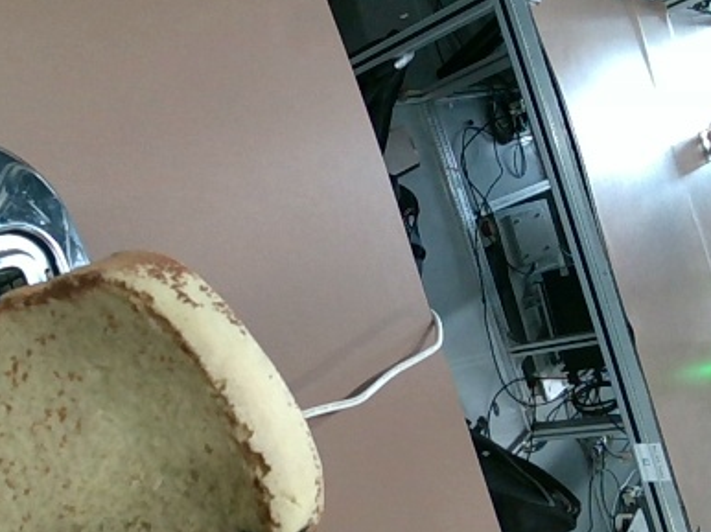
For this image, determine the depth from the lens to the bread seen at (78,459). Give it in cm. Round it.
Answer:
~17 cm
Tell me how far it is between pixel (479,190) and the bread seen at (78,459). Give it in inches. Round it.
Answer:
~94 in
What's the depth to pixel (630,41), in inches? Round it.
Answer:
~71 in
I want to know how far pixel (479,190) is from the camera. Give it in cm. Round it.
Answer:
~248 cm
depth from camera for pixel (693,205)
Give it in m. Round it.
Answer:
~1.94 m
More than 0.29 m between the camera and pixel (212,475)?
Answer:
No
